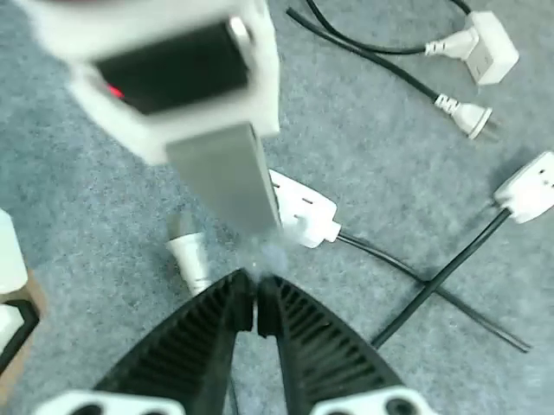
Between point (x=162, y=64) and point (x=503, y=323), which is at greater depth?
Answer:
point (x=503, y=323)
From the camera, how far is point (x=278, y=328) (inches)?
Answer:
4.3 inches
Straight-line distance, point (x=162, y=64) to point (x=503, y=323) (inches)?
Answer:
9.8 inches
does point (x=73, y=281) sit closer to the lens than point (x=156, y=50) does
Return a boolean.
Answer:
false
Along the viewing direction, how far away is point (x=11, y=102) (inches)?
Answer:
9.6 inches
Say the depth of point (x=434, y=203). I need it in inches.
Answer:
10.2 inches
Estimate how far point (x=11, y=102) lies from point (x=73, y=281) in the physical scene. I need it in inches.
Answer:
4.9 inches
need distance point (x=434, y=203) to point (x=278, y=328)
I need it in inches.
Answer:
7.3 inches
